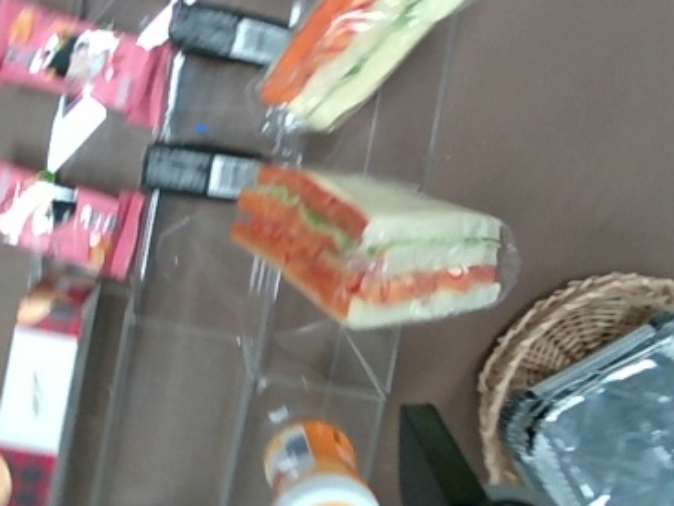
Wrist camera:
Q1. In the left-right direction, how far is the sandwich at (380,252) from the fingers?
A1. 0.065 m to the right

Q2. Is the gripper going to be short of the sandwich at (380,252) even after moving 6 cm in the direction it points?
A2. Yes

